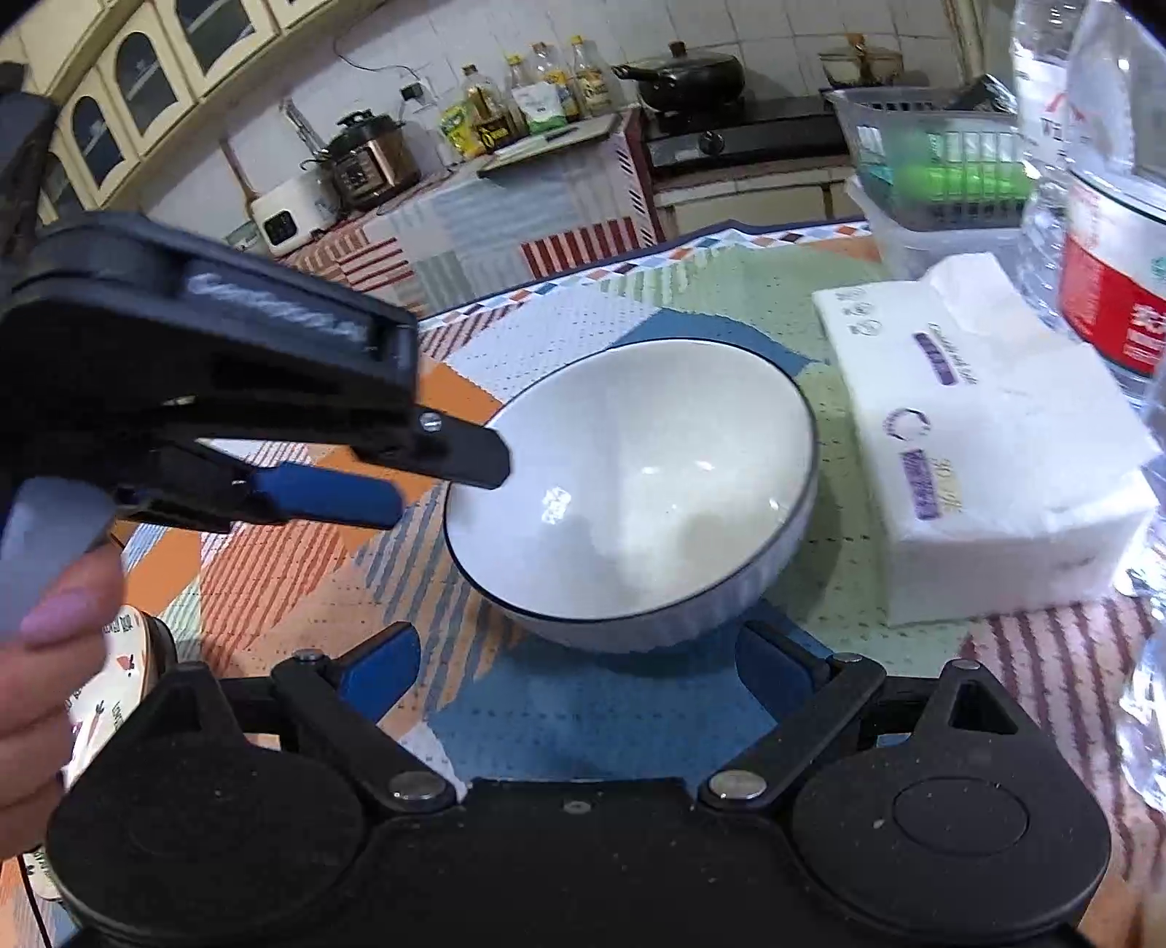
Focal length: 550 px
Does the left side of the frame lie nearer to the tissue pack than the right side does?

no

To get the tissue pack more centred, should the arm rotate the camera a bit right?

yes

